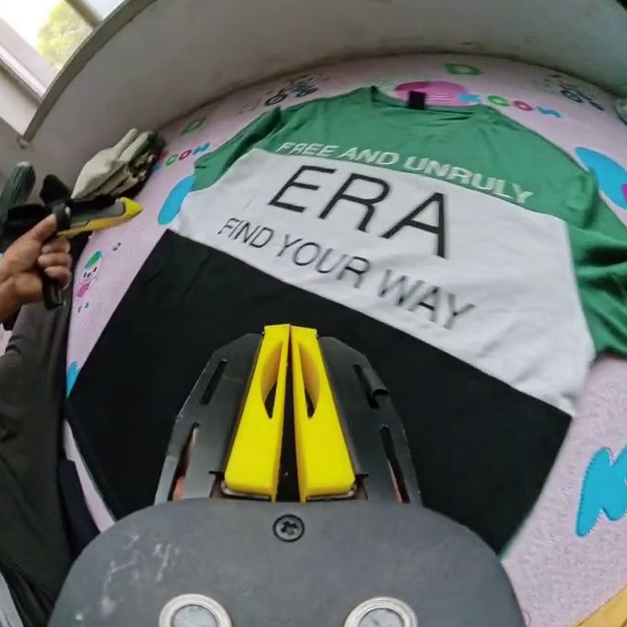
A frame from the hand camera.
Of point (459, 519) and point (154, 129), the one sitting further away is point (154, 129).
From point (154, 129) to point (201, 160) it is 658 millimeters.
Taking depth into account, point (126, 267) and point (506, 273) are 573 millimeters apart.
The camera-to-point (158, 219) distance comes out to 444 millimeters.
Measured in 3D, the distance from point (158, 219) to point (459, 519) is 614 millimeters.
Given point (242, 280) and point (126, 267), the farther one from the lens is point (126, 267).
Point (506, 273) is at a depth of 203 millimeters.
